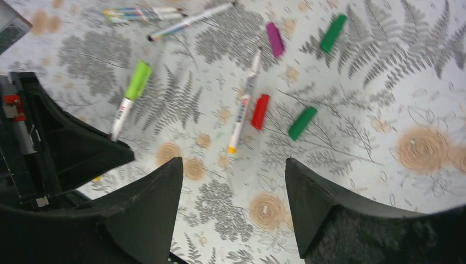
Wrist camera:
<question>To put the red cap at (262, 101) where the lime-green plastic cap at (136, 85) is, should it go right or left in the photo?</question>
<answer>left</answer>
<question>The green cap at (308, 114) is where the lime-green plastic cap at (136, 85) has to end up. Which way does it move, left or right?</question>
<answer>right</answer>
